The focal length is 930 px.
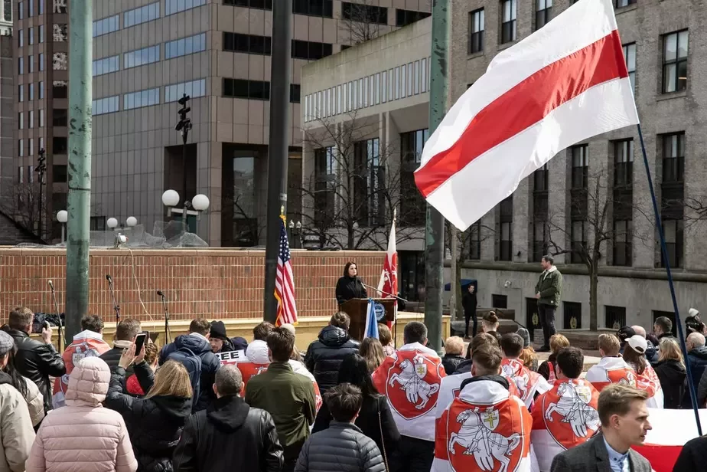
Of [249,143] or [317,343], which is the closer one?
[317,343]

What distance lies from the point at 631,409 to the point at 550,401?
8.11 feet

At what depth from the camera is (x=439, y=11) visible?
463 inches

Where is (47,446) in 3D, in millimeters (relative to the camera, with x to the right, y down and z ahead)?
(-1835, 1257, 5594)

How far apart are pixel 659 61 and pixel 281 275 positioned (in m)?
27.5

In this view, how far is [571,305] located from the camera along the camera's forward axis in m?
40.4

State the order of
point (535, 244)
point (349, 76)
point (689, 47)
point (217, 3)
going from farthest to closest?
point (217, 3), point (349, 76), point (535, 244), point (689, 47)

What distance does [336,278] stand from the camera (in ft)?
65.6

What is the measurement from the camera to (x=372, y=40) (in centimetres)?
5441

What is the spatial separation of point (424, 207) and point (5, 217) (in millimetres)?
22815

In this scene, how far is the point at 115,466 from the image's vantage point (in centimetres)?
573

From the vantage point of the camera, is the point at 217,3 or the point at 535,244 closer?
the point at 535,244

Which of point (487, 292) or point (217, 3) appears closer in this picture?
point (487, 292)

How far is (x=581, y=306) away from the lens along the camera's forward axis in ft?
131

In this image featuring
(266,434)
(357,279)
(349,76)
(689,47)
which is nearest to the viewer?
(266,434)

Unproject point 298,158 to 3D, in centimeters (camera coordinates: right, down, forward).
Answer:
(-432, -608, 7381)

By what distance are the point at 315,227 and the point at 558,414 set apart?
1796 inches

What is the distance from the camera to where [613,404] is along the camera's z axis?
462 centimetres

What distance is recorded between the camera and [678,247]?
3581 centimetres

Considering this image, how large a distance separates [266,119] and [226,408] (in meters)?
65.1

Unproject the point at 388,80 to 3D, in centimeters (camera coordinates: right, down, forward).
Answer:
(198, -887, 5322)

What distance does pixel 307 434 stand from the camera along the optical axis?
748cm

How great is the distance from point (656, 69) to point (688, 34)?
186cm
